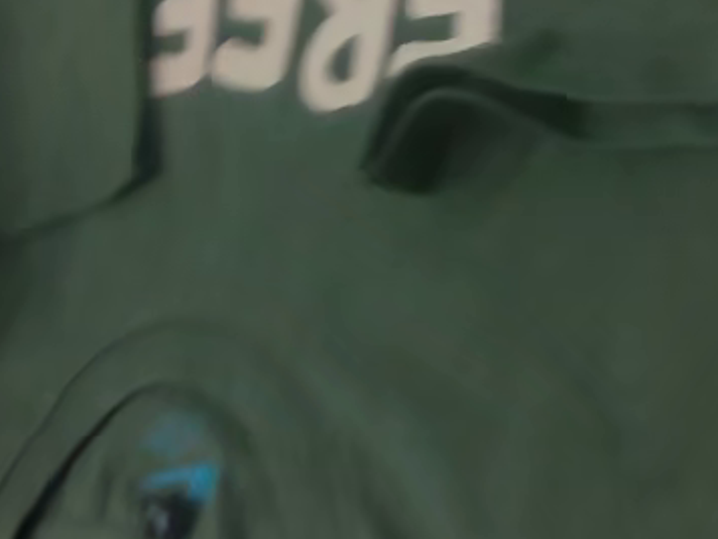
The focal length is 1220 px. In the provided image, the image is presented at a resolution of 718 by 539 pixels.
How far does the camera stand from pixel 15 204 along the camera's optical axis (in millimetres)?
463

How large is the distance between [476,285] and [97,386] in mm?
157

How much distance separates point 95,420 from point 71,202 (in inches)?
3.36

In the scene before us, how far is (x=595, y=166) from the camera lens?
0.899ft

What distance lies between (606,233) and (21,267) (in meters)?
0.26

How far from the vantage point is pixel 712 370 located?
0.790ft

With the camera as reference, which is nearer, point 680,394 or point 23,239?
point 680,394

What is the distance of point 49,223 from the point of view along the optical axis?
44.6cm

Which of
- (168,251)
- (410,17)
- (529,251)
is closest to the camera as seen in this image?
(529,251)

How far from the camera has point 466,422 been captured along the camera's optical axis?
0.28 m

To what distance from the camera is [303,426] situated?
321 mm

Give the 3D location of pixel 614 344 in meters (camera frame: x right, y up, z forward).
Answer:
(0.055, -0.016, 0.260)

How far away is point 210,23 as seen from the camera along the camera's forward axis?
39.5 centimetres

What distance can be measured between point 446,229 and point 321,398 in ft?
0.18

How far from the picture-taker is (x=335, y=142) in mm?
341

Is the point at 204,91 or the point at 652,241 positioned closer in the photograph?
the point at 652,241

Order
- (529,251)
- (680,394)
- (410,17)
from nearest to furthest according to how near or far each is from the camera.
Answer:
1. (680,394)
2. (529,251)
3. (410,17)

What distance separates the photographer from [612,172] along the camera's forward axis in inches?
10.65

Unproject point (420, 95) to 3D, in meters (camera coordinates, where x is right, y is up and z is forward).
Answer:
(0.015, 0.043, 0.299)

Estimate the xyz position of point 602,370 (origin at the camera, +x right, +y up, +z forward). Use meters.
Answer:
(0.052, -0.022, 0.260)

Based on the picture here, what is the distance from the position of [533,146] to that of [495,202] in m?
0.02

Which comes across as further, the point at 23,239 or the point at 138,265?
the point at 23,239

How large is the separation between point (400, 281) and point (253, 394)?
0.06 metres
